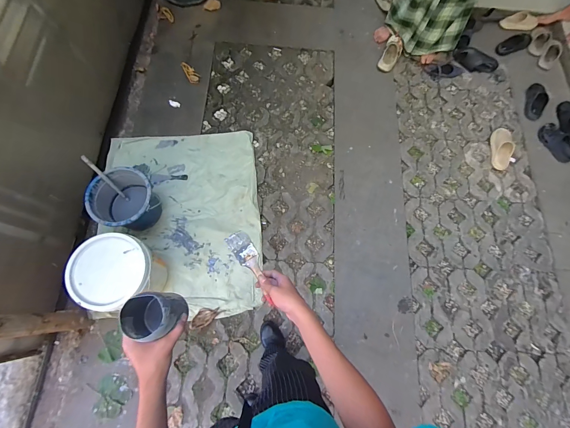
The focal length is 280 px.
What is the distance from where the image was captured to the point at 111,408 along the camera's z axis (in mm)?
1351

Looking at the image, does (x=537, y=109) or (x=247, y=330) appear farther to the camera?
(x=537, y=109)

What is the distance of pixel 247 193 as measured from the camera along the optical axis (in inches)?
63.36

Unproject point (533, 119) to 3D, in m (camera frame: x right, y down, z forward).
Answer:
(1.643, -0.627, 1.842)

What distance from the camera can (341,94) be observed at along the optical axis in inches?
72.80

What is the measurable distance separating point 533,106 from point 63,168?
9.169ft

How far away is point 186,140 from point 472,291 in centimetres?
184.3

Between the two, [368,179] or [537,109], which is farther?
[537,109]

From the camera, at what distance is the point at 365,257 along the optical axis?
151.4 centimetres

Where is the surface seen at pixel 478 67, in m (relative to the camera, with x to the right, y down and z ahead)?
(1.336, -1.010, 1.925)

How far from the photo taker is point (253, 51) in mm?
1944

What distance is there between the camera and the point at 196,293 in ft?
4.77

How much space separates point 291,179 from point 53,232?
1230mm

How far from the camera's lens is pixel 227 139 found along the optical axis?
5.609ft

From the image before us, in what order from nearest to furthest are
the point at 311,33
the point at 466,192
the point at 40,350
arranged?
the point at 40,350 → the point at 466,192 → the point at 311,33

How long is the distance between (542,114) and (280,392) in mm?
2337

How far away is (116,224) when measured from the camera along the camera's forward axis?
50.83 inches

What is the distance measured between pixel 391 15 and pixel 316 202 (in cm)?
143.5

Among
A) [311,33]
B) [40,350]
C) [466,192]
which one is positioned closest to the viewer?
[40,350]

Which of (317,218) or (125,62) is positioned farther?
(125,62)

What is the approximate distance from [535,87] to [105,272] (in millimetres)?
2868

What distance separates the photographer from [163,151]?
1.66 metres

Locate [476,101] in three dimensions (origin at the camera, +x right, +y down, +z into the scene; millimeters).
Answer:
(1305, -767, 1903)
